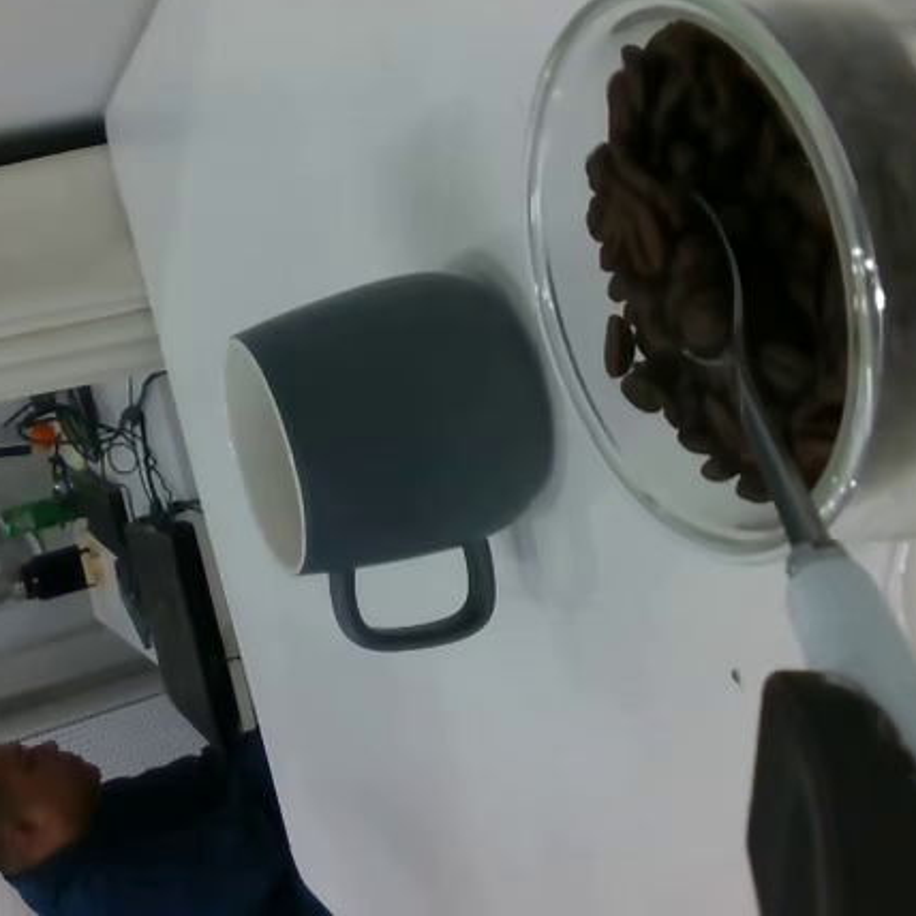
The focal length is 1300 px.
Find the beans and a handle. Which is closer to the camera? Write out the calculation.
Beans: pixel (707, 264), depth ≈ 20.0 cm
Handle: pixel (880, 673), depth ≈ 12.3 cm
Compare the depths: 12.3 < 20.0
Closer to the camera: handle
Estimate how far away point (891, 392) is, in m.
0.176
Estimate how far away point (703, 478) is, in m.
0.223
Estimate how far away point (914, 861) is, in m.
0.091
